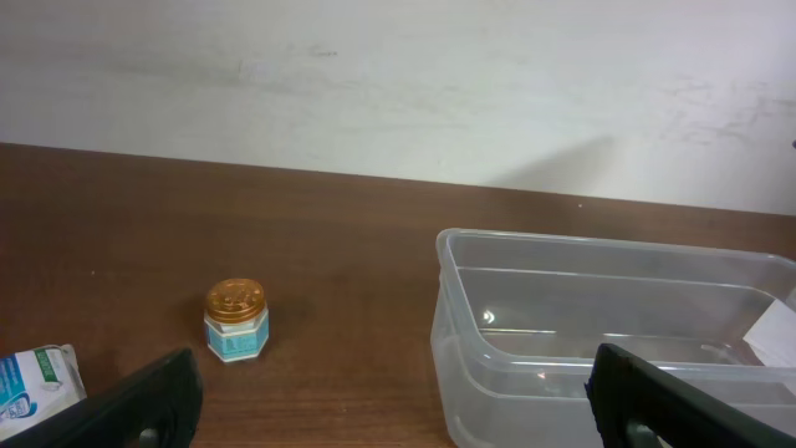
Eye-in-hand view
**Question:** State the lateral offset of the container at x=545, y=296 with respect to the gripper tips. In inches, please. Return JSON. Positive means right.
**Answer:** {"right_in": 5.0}

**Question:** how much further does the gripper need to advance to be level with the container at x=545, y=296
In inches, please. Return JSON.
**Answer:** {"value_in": 8.5}

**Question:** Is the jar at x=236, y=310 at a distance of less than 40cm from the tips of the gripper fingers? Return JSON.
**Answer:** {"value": true}

